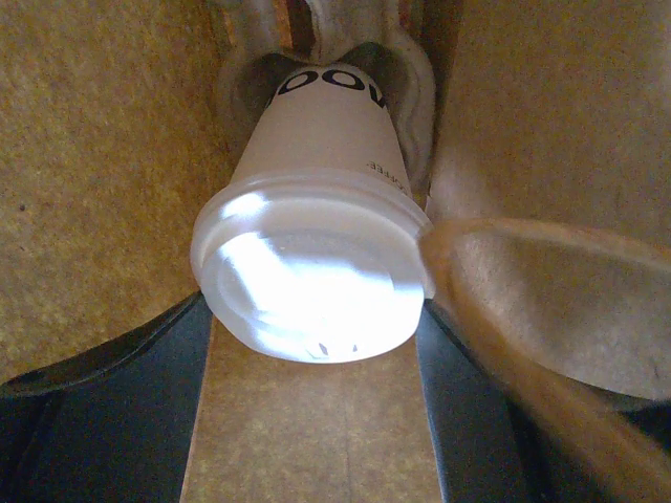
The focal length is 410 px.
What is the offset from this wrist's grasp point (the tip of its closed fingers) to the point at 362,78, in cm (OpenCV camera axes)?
(1.9, -10.0, 4.3)

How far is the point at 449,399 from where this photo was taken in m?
0.103

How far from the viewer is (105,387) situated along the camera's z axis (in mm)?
73

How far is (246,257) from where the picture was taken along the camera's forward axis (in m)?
0.128

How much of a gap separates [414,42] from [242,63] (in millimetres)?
86

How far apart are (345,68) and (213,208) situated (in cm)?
10.8

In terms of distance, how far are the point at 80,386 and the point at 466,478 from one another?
80 millimetres

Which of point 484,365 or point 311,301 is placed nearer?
point 484,365

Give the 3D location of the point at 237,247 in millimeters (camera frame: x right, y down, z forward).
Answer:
(-29, -2, 125)

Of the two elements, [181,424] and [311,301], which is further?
[311,301]

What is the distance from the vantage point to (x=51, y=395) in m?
0.060

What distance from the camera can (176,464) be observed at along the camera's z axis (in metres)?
0.107

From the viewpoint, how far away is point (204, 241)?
0.128 m

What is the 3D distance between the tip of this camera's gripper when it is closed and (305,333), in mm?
15

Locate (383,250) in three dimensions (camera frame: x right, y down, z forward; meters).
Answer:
(0.015, -0.001, 0.124)

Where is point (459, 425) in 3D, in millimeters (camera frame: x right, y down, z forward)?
(29, 40, 95)

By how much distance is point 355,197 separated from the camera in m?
0.118

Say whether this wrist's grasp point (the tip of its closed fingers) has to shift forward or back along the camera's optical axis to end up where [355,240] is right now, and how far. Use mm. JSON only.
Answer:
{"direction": "back", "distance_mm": 28}

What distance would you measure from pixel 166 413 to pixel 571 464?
86 millimetres

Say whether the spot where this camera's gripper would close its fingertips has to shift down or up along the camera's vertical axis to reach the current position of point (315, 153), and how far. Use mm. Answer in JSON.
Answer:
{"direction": "up", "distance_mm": 50}

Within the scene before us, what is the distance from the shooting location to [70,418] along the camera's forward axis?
63 millimetres

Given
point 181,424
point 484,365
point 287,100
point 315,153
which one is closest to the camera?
point 484,365

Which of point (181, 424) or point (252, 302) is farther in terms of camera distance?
point (252, 302)

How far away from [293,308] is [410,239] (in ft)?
0.162

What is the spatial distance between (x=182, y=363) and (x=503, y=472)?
0.081 metres

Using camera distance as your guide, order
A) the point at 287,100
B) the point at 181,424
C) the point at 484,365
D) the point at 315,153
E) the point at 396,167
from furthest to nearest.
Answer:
the point at 287,100, the point at 396,167, the point at 315,153, the point at 181,424, the point at 484,365

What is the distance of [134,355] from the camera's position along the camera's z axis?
87 mm
